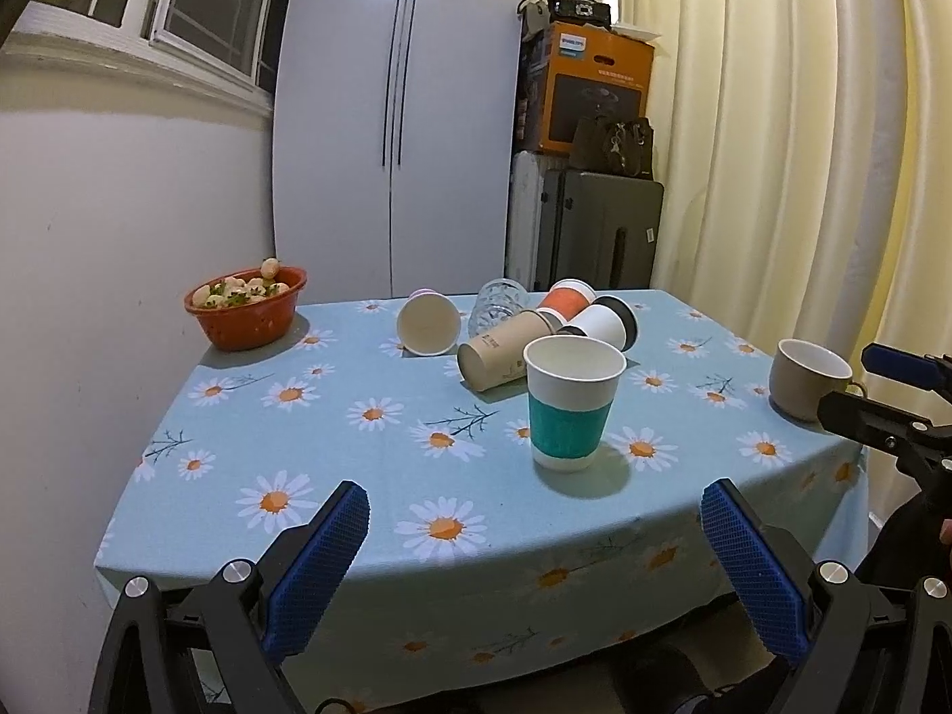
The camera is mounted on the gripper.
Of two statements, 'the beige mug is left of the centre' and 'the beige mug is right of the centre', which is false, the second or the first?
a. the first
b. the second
a
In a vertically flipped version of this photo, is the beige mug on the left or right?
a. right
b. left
a
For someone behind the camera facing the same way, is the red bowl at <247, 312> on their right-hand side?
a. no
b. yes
a
